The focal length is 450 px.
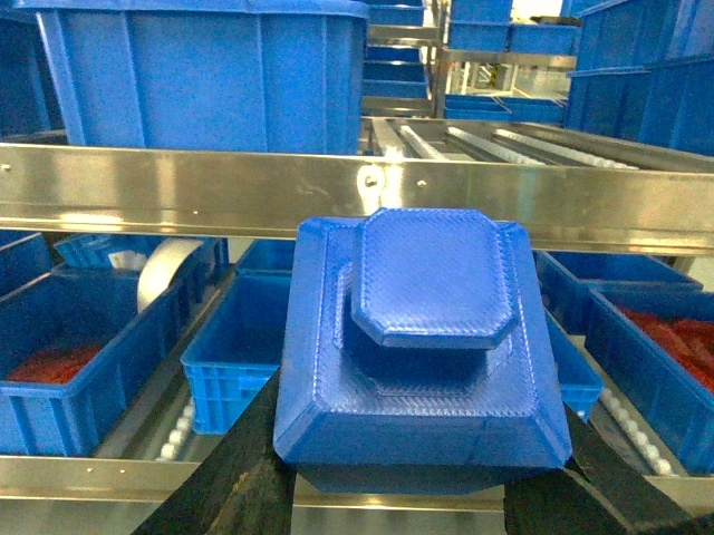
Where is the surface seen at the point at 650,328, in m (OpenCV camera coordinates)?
(0.704, 0.124, 1.106)

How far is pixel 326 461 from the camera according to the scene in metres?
0.070

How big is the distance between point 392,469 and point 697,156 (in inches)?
33.36

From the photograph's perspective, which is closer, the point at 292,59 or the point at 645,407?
the point at 292,59

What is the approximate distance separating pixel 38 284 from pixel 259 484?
127.3 centimetres

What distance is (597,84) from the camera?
1151 mm

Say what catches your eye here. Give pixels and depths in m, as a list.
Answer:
- shelf rail [224, 184]: 0.495 m

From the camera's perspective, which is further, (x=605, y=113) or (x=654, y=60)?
(x=605, y=113)

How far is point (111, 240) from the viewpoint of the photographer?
1.158 meters

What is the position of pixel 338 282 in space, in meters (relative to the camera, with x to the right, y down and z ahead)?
(-0.004, 0.001, 0.072)

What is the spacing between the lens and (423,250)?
6.7 centimetres

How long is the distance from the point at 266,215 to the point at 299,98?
132mm

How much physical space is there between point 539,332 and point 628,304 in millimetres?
1301

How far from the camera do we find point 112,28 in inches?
17.35

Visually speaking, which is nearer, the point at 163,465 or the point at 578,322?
the point at 163,465

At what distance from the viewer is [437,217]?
7.1 cm

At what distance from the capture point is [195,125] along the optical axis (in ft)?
1.581

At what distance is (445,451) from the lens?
0.068 m
